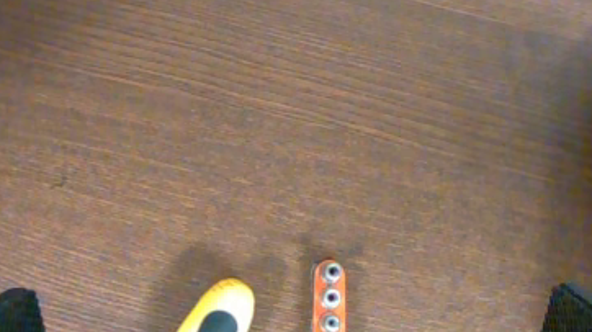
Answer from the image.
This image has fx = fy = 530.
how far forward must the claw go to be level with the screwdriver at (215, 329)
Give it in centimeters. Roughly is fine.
11 centimeters
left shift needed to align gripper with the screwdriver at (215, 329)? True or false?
true
